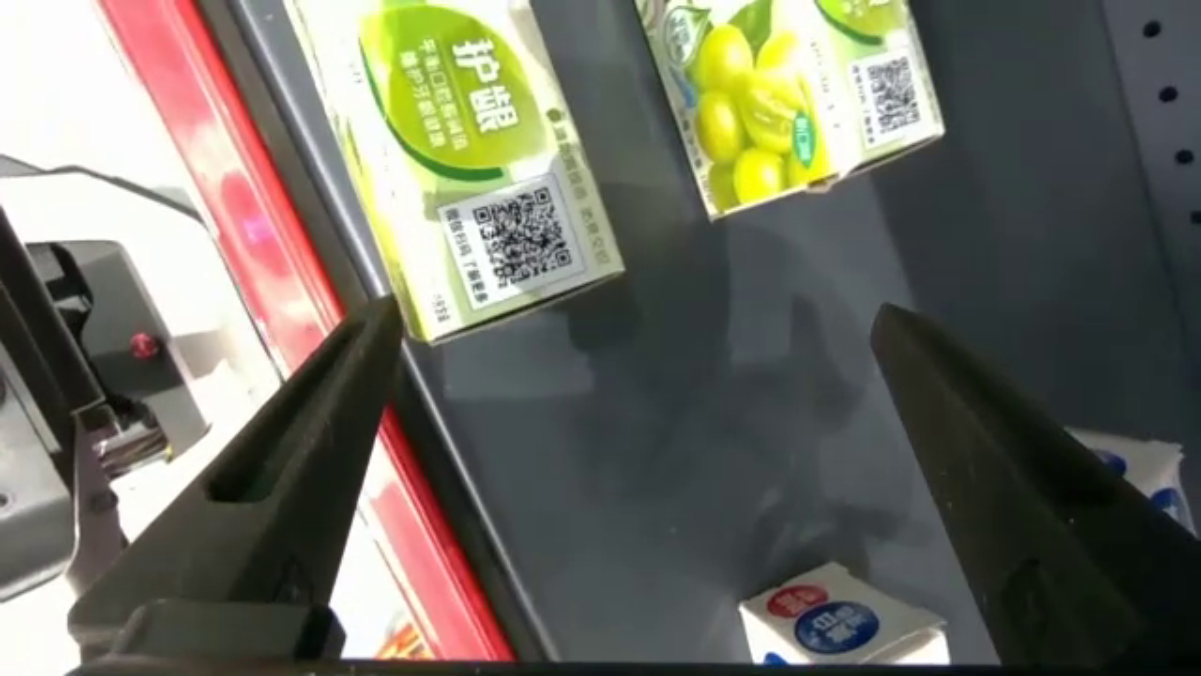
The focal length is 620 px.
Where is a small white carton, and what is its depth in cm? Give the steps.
Position in the image: (837, 629)
Endpoints: (740, 614), (931, 614)
Size in pixels = 931 - 740 = 191 px
Physical size ≈ 5.2 cm
Depth = focal length · physical size / size in pixels = 620 · 5.2 / 191 = 16.9 cm
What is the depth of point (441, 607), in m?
0.172
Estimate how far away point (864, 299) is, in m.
0.201
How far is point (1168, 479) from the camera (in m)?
0.181
